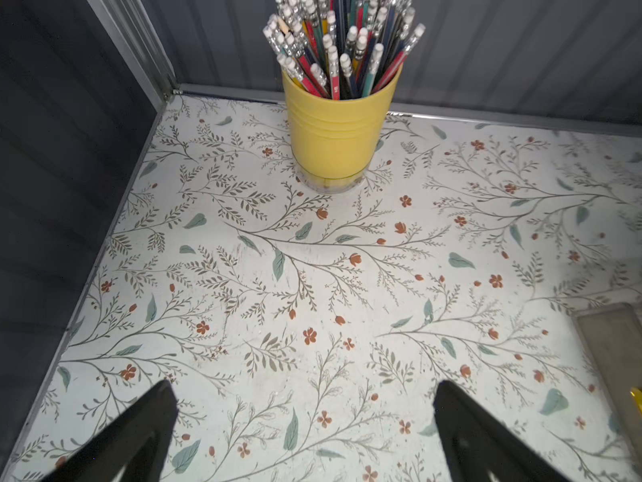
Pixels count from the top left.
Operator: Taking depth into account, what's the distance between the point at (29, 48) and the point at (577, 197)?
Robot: 26.7 in
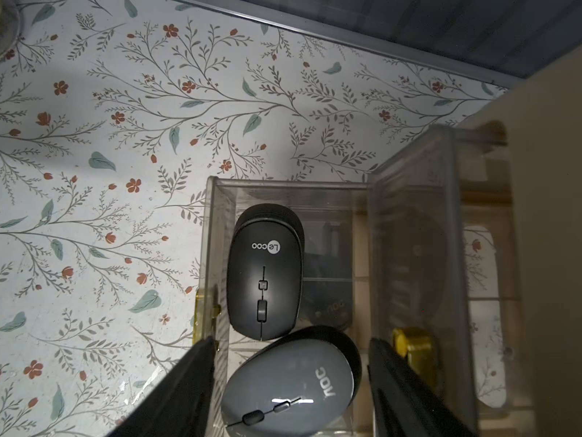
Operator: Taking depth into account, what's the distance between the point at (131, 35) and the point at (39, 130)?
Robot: 6.0 in
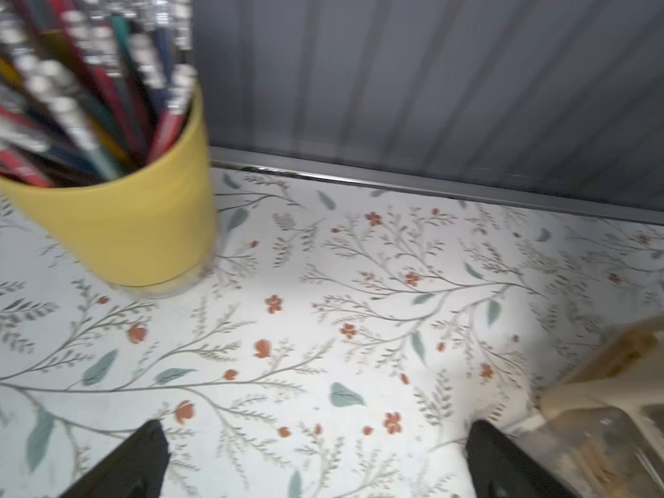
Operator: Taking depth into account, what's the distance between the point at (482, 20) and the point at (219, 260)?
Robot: 11.5 in
